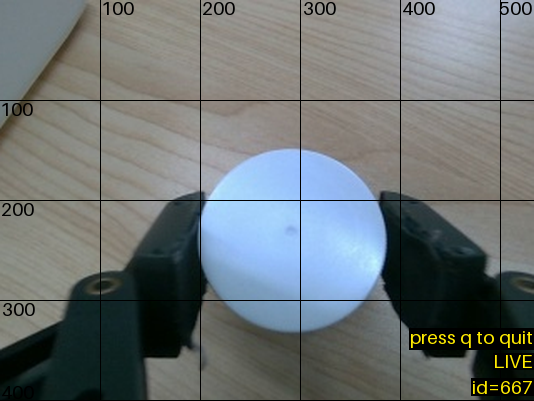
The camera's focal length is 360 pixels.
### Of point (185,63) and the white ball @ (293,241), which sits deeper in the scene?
point (185,63)

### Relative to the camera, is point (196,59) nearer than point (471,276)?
No.

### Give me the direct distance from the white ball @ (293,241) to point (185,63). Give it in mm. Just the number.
121

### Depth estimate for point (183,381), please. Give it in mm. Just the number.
117

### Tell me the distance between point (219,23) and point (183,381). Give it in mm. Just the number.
149

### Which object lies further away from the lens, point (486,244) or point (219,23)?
point (219,23)

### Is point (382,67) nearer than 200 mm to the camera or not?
Yes.

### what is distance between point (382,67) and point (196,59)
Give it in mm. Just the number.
81

